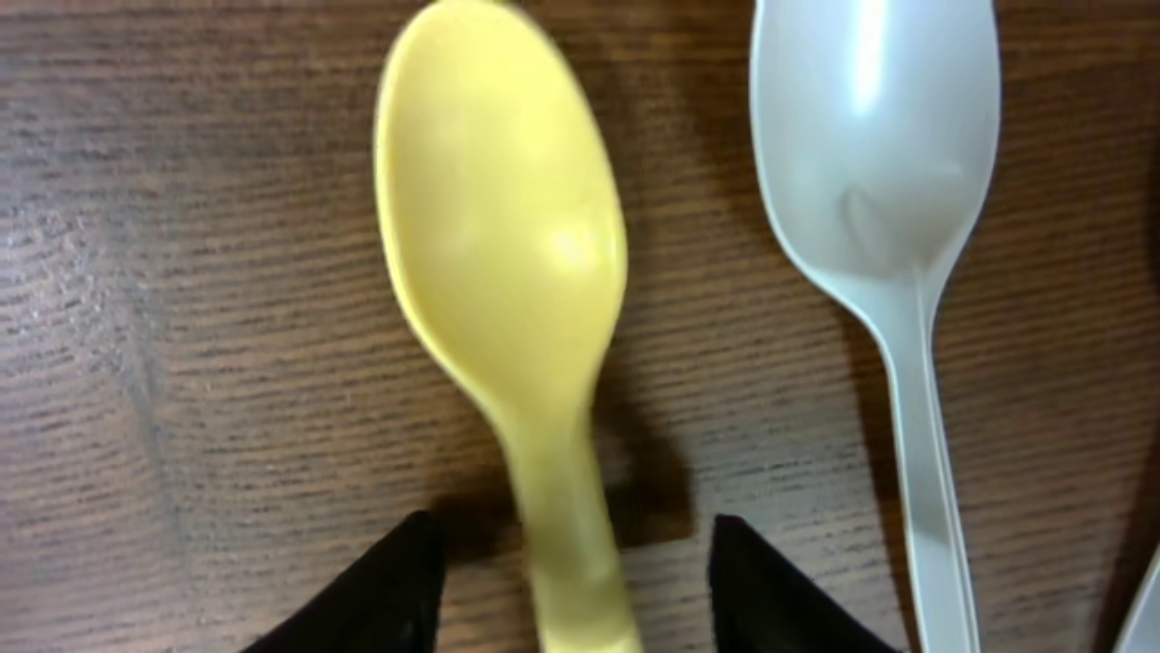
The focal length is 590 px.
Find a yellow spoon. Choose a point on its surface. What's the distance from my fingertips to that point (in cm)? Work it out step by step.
Where the fingertips would meet: pixel (573, 540), depth ≈ 9.5 cm
Yellow spoon: pixel (502, 272), depth ≈ 8.4 cm
Forward = object depth - fingertip depth = 8.4 - 9.5 = -1.1 cm
Right of the fingertips ≈ -1.0 cm
Down from the fingertips ≈ -4.2 cm
Total distance = √(forward² + right² + down²) = √((-1.1)² + (-1.0)² + (-4.2)²) = 4.5 cm
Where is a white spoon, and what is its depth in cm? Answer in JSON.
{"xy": [878, 164], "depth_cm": 9.0}
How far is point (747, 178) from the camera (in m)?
0.094
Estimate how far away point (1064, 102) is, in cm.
9.8
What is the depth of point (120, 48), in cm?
7.9
